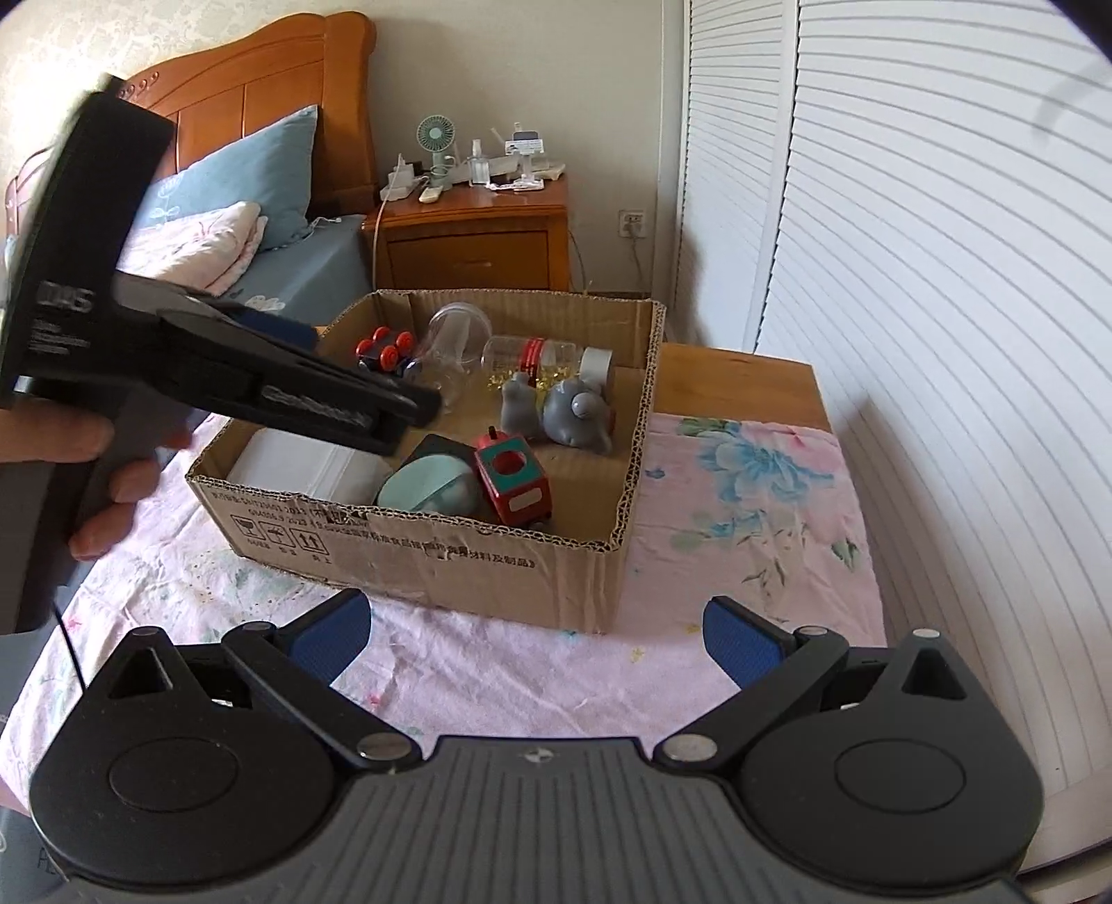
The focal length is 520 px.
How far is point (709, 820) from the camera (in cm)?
4.3
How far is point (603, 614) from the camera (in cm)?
23.9
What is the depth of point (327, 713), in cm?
6.2
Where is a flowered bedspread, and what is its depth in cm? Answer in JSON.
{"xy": [750, 513], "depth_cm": 31.0}
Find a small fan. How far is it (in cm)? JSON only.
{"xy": [434, 133], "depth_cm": 108.6}
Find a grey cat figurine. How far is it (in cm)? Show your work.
Position in the image: (577, 416)
Edge pixels: (544, 404), (610, 421)
Size in the image = √((610 - 544)² + (421 - 404)²) = 68 px
Actual size ≈ 4.2 cm
Depth = focal length × actual size / size in the image = 520 × 4.2 / 68 = 32.1 cm
